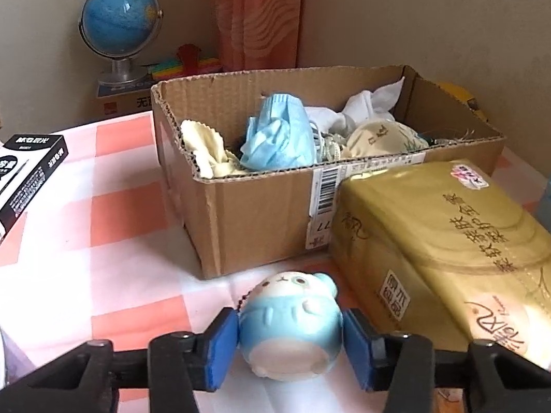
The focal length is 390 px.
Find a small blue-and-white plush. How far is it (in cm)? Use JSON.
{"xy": [291, 315], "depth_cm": 12.6}
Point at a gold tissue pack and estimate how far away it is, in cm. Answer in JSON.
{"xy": [440, 257], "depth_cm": 15.6}
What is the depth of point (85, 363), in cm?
8.3
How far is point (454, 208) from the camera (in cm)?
18.2
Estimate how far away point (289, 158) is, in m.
0.22
